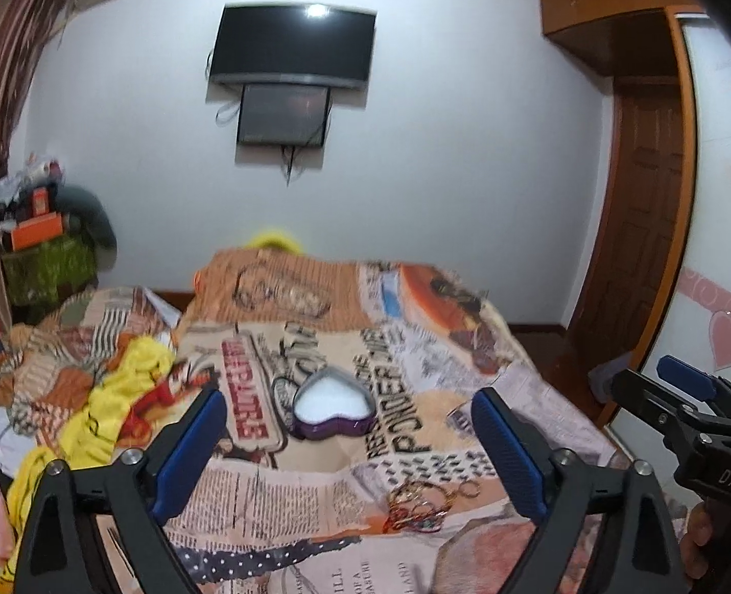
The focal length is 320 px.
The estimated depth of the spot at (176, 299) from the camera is 0.870 metres.
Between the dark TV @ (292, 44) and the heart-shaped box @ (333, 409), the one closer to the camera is the heart-shaped box.
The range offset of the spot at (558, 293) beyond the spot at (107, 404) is 1.657 metres.
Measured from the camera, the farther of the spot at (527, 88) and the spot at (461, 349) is the spot at (527, 88).
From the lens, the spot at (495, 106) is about 1.393 metres away.
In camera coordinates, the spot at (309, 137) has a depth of 1.243 metres.
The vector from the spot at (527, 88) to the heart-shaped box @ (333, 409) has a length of 1.977 metres.
